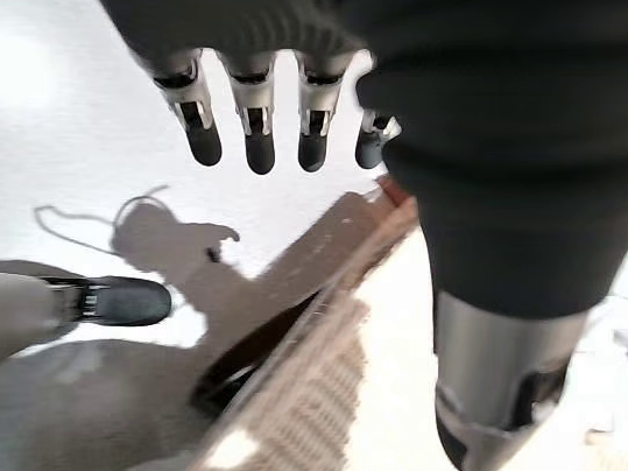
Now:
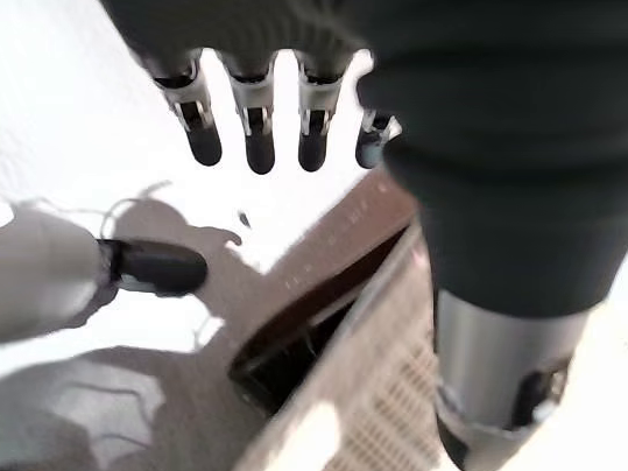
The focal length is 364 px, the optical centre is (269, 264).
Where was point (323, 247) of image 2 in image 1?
[280, 280]
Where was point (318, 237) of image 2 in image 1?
[276, 270]
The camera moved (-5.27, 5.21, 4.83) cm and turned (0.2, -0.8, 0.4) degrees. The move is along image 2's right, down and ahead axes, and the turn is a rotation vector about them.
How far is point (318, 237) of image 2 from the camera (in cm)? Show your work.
In image 1: (276, 270)
Lens distortion: small
Corrected for the turn = (276, 270) rotated by (-0.2, 0.8, -0.4) degrees = (281, 271)
Shift in x = 281 - 318 = -37 px
Pixels from centre = 281 - 269 = 12 px
Depth = (focal length × move right - pixels from centre × move ahead) / shift = (364 × (-5.27) - 12 × 4.83) / (-37) = (-1918.28 - 57.96) / (-37) = -1976.24 / (-37) = 53.4 cm
